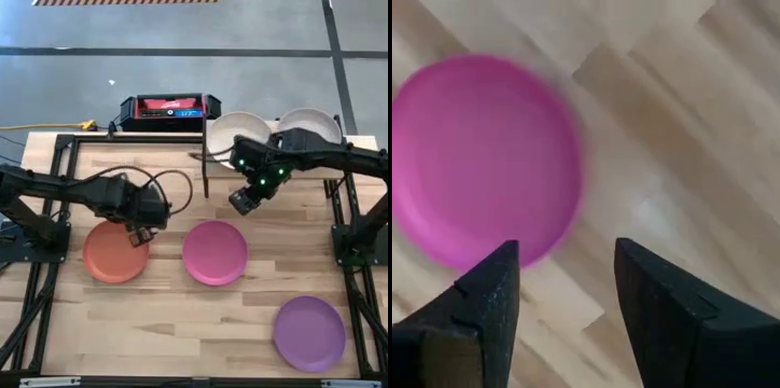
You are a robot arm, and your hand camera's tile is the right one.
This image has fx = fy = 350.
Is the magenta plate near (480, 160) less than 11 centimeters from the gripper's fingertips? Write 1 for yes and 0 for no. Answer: 0
